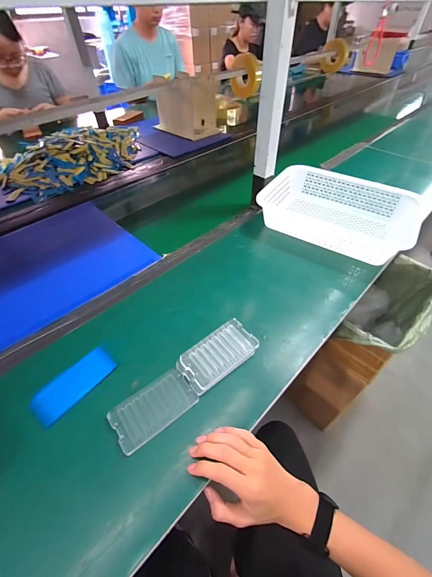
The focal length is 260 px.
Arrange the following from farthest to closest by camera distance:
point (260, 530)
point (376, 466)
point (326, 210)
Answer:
point (376, 466), point (326, 210), point (260, 530)

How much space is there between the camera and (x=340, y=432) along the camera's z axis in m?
1.006

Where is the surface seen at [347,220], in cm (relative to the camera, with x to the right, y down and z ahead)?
(37.8, -19.4, 76.0)

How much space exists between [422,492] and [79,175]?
1750mm

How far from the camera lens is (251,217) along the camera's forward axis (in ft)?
2.437

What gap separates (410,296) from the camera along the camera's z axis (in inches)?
34.45

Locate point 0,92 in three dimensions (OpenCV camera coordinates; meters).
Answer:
(-0.988, -0.901, 1.216)

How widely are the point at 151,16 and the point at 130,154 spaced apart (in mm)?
1258

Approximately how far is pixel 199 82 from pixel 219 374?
1290mm

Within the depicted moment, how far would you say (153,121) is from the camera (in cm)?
129.1

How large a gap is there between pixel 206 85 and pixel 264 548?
1.531 metres

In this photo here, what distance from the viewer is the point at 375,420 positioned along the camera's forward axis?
1.260 m

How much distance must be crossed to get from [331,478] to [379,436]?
0.241 m

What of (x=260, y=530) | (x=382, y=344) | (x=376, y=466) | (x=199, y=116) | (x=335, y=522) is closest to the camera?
(x=335, y=522)

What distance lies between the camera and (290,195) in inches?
31.71

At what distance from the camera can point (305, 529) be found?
0.337 m

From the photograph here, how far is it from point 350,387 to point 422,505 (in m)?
0.750

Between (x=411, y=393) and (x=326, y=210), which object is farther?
(x=411, y=393)

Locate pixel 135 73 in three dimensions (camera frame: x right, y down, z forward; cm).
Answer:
(-52.9, -140.5, 173.6)

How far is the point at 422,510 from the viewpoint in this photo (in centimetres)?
103.8

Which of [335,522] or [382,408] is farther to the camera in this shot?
[382,408]

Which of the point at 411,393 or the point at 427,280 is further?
the point at 411,393

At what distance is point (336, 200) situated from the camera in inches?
30.50
